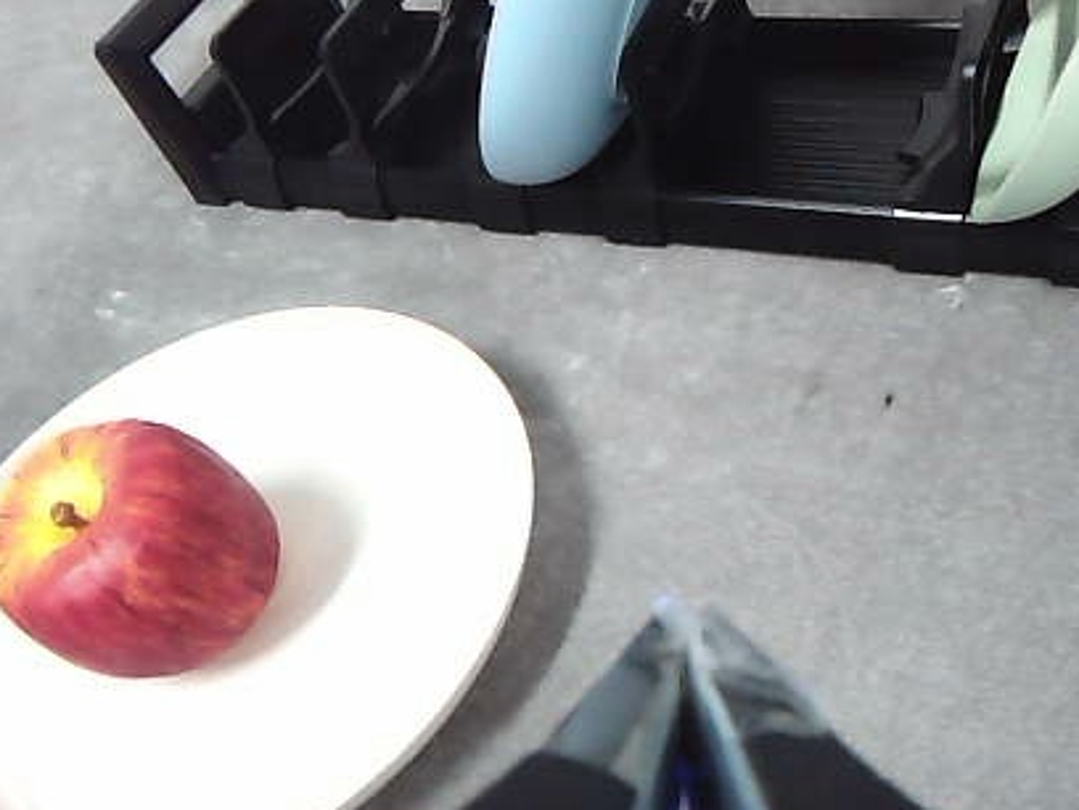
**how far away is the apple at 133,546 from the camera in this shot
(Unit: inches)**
The camera is 12.3 in from the apple at 133,546.

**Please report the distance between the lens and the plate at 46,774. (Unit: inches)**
It's about 13.6 in away.

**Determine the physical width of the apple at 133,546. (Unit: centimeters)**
About 7.6 cm across.

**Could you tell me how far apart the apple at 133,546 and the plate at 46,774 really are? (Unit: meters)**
I'd say 0.085 m.

